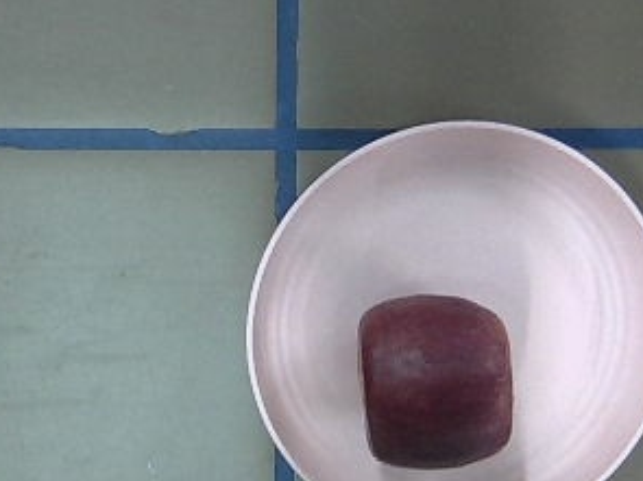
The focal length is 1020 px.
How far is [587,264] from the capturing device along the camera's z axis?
0.481 m

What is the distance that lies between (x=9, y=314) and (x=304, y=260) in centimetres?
14.3

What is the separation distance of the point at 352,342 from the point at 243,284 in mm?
59

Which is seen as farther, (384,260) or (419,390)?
(384,260)

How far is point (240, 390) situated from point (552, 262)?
16.1cm

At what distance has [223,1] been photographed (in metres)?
0.466

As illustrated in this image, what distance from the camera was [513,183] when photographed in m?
0.472

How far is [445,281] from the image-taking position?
0.483 m

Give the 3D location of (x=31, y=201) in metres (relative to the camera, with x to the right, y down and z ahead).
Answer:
(-0.135, -0.018, 0.476)

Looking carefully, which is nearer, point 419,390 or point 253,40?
point 419,390

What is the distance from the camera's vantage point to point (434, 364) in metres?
0.410

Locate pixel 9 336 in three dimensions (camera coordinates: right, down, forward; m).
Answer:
(-0.149, 0.046, 0.484)

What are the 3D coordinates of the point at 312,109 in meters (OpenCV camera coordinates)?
(-0.004, -0.060, 0.474)

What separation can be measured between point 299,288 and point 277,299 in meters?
0.012

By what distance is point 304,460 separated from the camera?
18.68 inches

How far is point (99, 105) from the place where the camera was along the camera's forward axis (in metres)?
0.471

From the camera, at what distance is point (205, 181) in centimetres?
47.7

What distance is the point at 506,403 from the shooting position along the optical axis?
41.7cm

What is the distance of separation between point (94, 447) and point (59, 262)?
0.305ft

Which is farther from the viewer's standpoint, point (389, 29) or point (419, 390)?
point (389, 29)

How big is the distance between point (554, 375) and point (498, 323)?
0.259 ft
